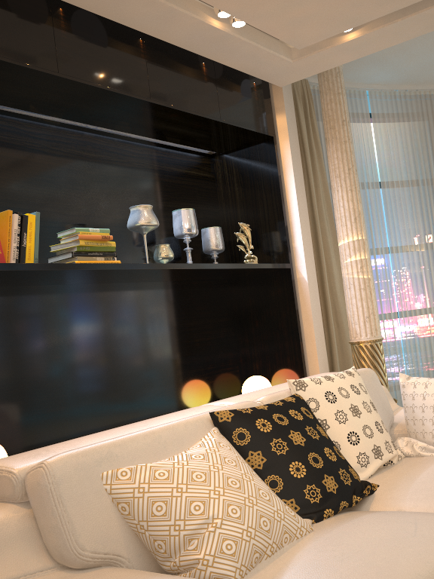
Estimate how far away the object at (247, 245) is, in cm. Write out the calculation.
Endpoints: (240, 222), (249, 263)
True span: about 28.6 cm
Apparent span = sqrt((249 - 240)^2 + (263 - 222)^2) = 42 px
Focal length: about 670 px
Depth = focal length * true span / apparent span = 670 * 28.6 / 42 = 456.2 cm
